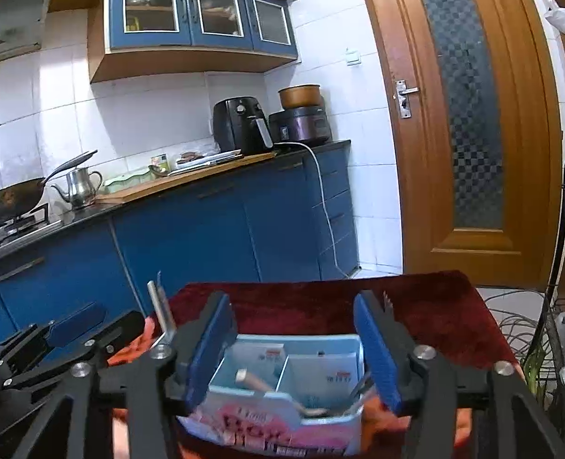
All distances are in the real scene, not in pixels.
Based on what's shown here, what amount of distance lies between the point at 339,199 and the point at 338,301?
3.635 ft

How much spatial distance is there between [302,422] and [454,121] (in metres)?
1.304

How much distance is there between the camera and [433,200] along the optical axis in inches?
48.36

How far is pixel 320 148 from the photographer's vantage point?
1309 mm

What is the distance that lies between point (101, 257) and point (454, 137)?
1.410m

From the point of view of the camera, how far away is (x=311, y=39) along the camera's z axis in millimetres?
1377

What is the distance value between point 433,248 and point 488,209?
35.2 cm

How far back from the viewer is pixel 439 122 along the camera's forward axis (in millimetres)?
1083

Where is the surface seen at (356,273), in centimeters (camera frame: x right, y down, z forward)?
(45.0, 27.0, 169.0)

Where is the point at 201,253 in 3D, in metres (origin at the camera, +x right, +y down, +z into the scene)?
(-0.262, 0.078, 0.897)

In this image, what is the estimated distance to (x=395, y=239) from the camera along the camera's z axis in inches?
60.20

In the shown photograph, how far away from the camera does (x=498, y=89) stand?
2.855ft

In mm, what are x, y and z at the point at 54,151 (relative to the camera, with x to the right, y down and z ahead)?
(-938, -314, 870)

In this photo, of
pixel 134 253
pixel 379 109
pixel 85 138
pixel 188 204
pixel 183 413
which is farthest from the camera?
pixel 379 109

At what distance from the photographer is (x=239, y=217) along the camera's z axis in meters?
1.005

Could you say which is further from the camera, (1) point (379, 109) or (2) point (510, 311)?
(1) point (379, 109)

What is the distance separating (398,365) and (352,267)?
64.90 inches

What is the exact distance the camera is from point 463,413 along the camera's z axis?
0.203m

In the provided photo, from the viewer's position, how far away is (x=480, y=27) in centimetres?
79.2

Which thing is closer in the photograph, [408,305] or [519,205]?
[408,305]

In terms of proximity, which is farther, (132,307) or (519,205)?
(519,205)

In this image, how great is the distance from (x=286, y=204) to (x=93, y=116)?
94.8 centimetres

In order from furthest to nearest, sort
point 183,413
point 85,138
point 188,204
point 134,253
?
point 85,138 > point 188,204 > point 134,253 > point 183,413
